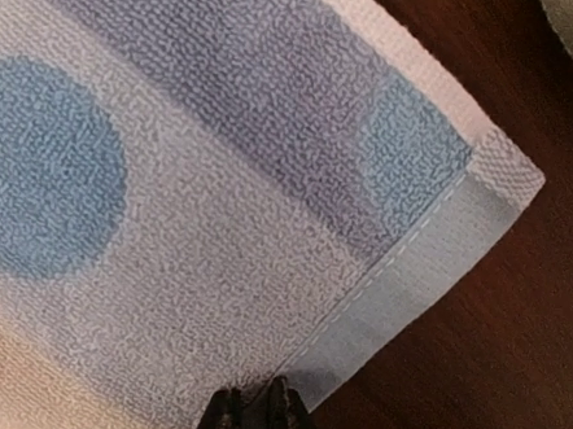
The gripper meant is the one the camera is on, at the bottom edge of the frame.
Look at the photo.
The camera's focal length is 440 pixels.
Need to align with the spotted towel at (x=154, y=191): what's my horizontal and vertical correction? In metres, please.
left 0.020 m and up 0.051 m
In the approach direction, what's the distance between the fingertips and the spotted towel at (x=154, y=191)? In metres, please.
about 0.012 m
